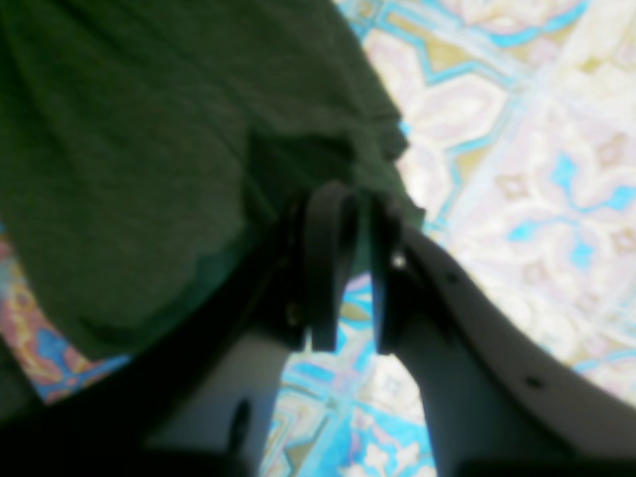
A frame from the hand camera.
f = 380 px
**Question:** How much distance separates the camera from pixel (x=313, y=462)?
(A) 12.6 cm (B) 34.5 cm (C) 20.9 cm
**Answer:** (C)

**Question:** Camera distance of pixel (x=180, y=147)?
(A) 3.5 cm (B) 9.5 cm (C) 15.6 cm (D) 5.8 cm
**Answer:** (C)

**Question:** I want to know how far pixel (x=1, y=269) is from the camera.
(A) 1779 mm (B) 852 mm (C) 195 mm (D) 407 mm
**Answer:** (C)

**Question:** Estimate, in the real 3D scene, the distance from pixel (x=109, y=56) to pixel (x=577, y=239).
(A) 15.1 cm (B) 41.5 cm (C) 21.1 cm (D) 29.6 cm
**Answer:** (C)

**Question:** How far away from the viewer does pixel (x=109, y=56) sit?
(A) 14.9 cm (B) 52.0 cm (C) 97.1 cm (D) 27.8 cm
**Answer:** (A)

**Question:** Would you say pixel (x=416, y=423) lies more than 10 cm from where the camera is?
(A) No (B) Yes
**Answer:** (B)

